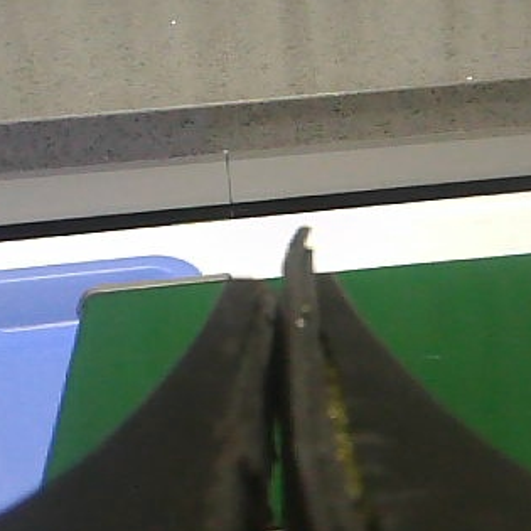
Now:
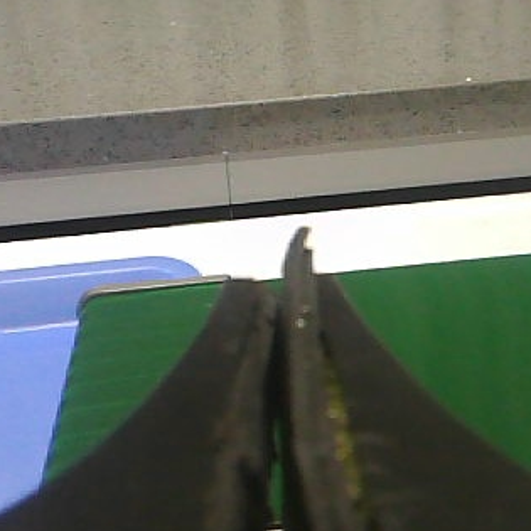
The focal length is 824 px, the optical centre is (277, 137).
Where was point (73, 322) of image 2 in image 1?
[73, 322]
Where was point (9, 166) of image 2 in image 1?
[9, 164]
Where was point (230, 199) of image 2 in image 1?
[230, 198]
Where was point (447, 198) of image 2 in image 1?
[448, 197]
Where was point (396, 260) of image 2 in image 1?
[397, 259]
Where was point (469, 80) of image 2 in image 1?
[470, 78]
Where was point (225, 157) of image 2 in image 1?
[225, 156]
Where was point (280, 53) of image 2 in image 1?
[281, 51]
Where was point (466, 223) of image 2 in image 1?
[466, 222]
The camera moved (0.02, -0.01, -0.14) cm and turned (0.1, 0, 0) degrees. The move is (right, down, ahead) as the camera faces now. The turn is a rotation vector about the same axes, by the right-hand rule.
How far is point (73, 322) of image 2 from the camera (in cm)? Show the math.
Match in image 1: (73, 322)
Lens distortion: small
Corrected for the turn = (73, 322) rotated by (-0.1, 0, 0) degrees = (73, 324)
Shift in y = 324 - 322 = 2 px, too small to triangulate
Depth ≈ 51.5 cm
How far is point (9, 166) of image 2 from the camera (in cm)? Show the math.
Match in image 1: (9, 164)
Lens distortion: small
Corrected for the turn = (9, 164) rotated by (-0.1, 0, 0) degrees = (9, 165)
Shift in y = 165 - 166 = -1 px, too small to triangulate
Depth ≈ 58.2 cm
